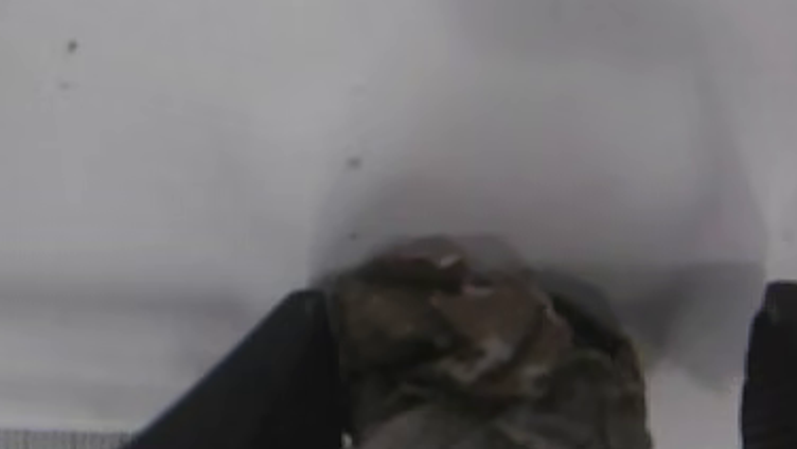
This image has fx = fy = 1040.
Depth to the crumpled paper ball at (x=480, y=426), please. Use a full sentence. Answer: Along the camera's viewing axis, the crumpled paper ball at (x=480, y=426) is 10.7 centimetres out.
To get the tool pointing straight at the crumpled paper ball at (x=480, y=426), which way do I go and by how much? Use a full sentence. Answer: Depth aside, aligning with the crumpled paper ball at (x=480, y=426) needs a move of 0.6 centimetres left and 0.2 centimetres down.
